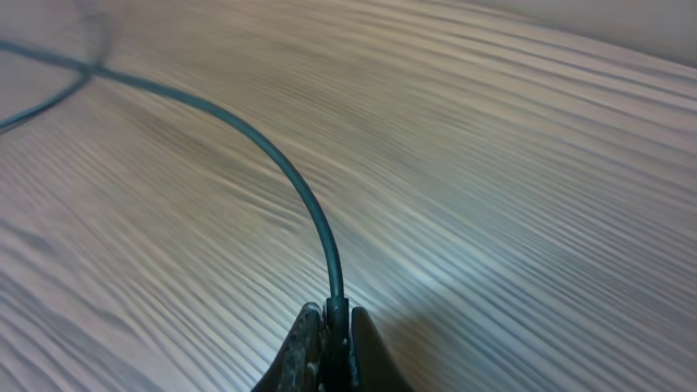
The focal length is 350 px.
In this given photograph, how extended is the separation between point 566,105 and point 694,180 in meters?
0.060

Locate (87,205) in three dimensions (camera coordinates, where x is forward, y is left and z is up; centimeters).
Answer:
(19.9, 14.6, -0.6)

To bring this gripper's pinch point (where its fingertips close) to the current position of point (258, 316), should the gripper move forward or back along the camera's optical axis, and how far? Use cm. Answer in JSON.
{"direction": "forward", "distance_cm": 6.3}

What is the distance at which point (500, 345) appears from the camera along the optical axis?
0.138 meters

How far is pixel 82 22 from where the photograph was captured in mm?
268

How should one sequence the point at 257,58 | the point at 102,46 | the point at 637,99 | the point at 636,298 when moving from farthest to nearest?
the point at 102,46 > the point at 257,58 > the point at 637,99 > the point at 636,298

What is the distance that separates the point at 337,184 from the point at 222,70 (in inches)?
4.46

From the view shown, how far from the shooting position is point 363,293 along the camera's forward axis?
6.08 inches

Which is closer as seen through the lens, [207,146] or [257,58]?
[207,146]

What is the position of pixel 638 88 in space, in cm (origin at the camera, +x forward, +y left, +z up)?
(17.0, -14.2, 5.1)

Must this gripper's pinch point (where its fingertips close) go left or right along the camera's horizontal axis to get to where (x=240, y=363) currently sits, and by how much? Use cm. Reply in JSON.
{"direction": "left", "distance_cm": 4.5}

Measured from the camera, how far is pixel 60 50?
25.9 centimetres

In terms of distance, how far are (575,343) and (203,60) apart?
9.84 inches

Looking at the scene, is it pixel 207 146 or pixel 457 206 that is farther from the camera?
pixel 207 146

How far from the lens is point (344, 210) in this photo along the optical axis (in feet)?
0.560

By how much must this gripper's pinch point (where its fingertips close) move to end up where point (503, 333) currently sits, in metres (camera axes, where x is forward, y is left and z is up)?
(0.044, -0.063, -0.020)

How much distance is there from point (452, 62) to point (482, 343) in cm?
14.3

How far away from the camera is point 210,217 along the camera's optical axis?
182mm

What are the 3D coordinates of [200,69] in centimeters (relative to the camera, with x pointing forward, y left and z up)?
(22.6, 9.3, 8.0)

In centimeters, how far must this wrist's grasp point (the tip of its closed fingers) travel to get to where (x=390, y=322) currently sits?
5.9

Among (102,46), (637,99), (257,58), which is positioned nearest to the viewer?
(637,99)

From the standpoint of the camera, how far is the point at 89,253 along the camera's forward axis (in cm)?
18.6

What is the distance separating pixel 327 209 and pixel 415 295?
57mm

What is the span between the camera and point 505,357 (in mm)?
136

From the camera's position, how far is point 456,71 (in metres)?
0.192

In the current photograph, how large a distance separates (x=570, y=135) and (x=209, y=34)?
0.740 feet
